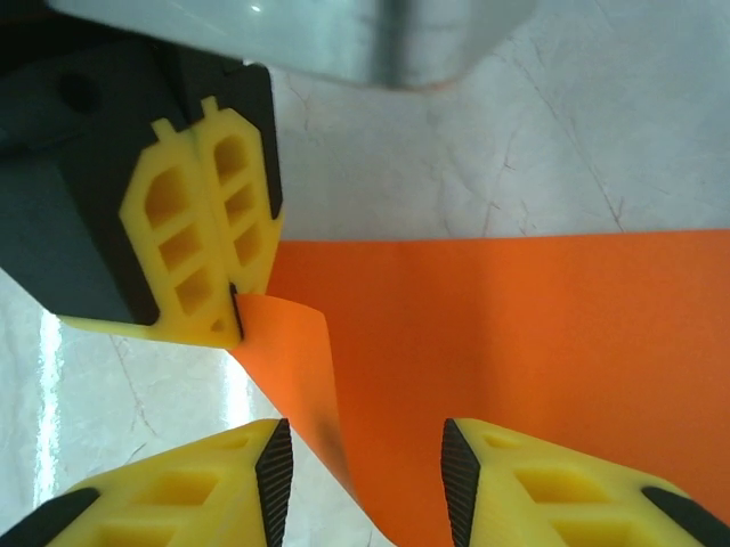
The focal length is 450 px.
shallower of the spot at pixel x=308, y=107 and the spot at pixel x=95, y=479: the spot at pixel x=95, y=479
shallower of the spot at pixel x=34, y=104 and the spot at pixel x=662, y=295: the spot at pixel x=34, y=104
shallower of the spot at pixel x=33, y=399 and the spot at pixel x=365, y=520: the spot at pixel x=365, y=520
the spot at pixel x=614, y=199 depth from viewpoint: 15cm
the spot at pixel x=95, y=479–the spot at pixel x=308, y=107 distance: 15cm
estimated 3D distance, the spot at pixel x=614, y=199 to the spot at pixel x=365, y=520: 13cm
